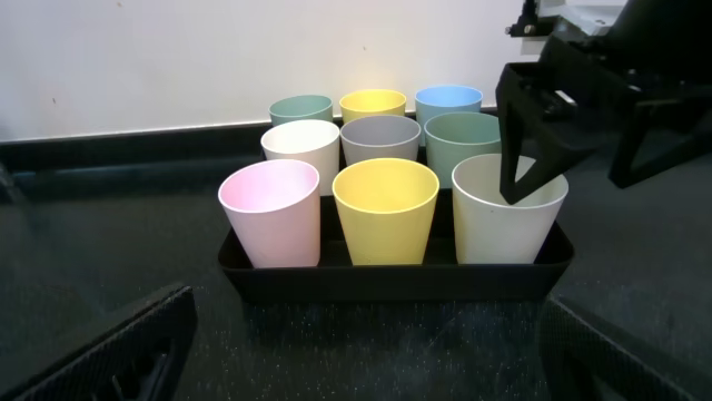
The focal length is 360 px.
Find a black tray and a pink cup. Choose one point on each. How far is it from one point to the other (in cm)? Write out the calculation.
Black tray: pixel (389, 281), depth ~ 27.2 cm
Pink cup: pixel (272, 212), depth ~ 25.0 cm
Difference in the image plane ~ 9.9 cm
Depth difference = 27.2 - 25.0 = 2.2 cm
Straight-line distance = sqrt(difference in the image plane**2 + depth difference**2) = sqrt(9.9**2 + 2.2**2) = 10.1 cm
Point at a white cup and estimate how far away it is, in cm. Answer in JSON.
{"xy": [505, 223], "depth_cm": 24.1}
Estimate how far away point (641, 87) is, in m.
0.16
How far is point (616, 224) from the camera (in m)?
0.34
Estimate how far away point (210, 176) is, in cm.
49.8
